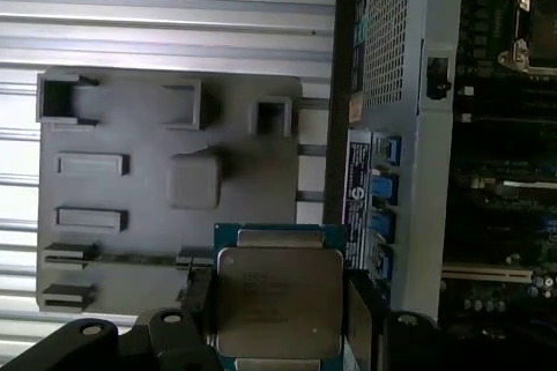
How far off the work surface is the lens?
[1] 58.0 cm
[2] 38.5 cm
2
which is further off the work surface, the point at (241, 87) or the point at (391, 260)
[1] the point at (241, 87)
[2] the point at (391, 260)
2
